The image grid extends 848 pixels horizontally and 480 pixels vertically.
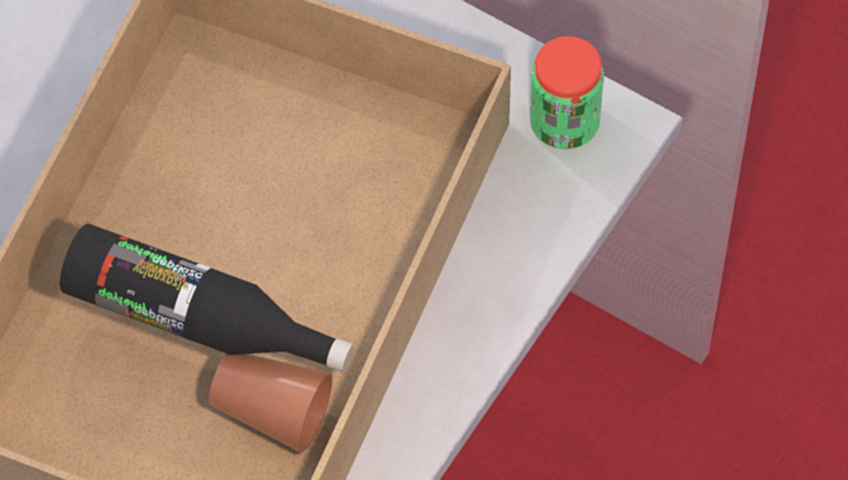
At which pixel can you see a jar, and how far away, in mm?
(566,93), 3074 mm

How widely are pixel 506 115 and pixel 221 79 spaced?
0.317 metres

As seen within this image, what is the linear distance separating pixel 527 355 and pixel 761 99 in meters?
0.527

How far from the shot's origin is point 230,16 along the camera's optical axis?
10.567 ft

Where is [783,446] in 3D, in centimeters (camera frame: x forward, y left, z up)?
(395.5, -48.1, -27.6)

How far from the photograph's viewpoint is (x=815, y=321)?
4.043m

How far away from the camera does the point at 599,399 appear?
3990 millimetres

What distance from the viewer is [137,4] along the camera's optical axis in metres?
3.128

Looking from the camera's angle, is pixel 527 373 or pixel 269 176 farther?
pixel 527 373

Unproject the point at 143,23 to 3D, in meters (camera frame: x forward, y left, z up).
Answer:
(3.165, 0.300, 0.232)

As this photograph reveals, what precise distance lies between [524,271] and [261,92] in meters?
0.357

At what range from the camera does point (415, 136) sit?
3183 mm

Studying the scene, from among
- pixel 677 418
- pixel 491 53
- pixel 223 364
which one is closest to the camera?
pixel 223 364

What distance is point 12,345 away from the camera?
307.0 centimetres

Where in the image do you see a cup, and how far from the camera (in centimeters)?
(272,397), 295.3 centimeters

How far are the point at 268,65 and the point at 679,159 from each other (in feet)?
2.014

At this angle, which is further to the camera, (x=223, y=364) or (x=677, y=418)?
(x=677, y=418)

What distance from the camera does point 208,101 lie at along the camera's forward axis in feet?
10.521

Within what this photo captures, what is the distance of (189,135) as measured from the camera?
3187 millimetres
